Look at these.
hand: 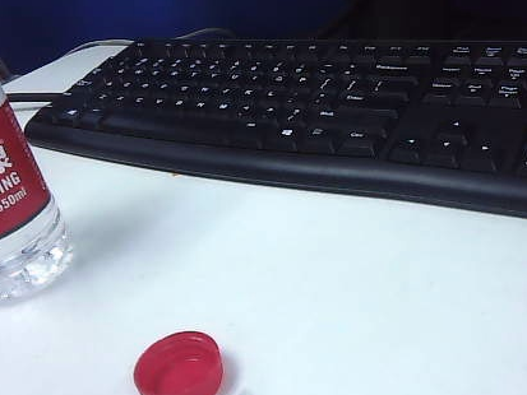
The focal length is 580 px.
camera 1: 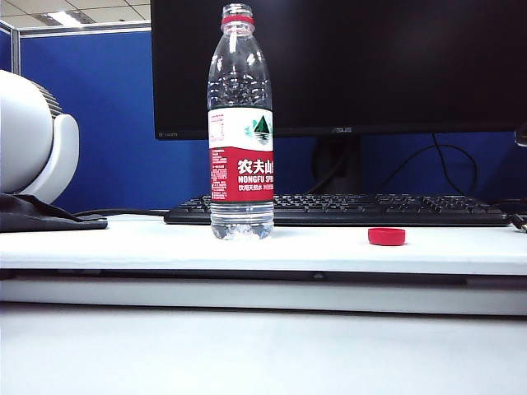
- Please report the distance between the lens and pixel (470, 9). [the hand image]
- About 48.6 centimeters from the camera.
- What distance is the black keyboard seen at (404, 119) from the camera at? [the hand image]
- 33.1 centimeters, roughly.
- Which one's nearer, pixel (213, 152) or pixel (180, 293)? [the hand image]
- Pretty sure it's pixel (180, 293).
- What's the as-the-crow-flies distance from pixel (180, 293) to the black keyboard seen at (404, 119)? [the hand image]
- Around 16.1 centimeters, point to point.
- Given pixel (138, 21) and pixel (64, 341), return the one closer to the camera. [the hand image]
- Pixel (64, 341) is in front.
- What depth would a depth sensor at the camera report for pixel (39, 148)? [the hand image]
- Around 44.6 centimeters.
